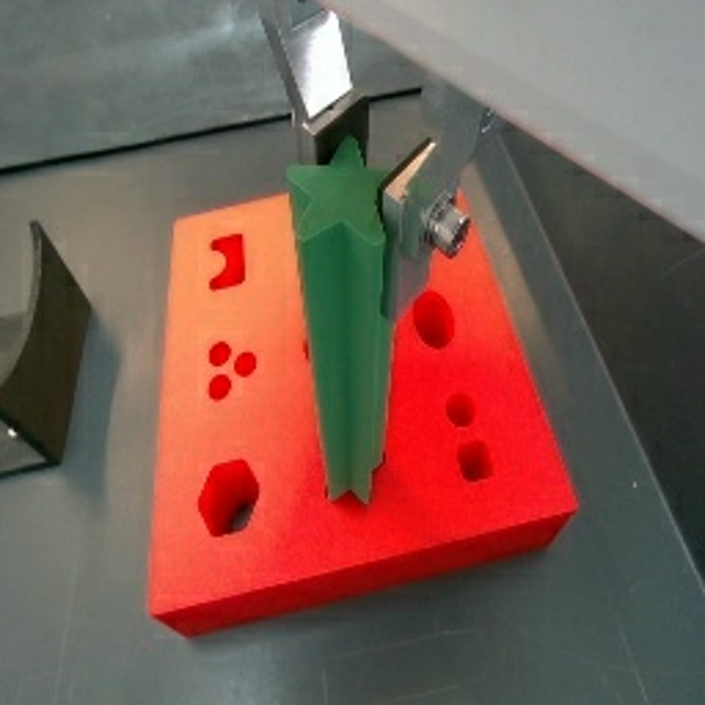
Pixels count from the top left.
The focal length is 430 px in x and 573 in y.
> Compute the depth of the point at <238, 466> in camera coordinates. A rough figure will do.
approximately 26 centimeters
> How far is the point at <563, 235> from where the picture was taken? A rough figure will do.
approximately 36 centimeters
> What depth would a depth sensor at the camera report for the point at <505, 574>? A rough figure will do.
approximately 26 centimeters
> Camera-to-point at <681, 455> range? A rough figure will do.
approximately 27 centimeters
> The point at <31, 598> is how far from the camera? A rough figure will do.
approximately 27 centimeters
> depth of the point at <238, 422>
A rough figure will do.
approximately 26 centimeters
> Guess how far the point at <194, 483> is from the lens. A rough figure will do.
approximately 25 centimeters
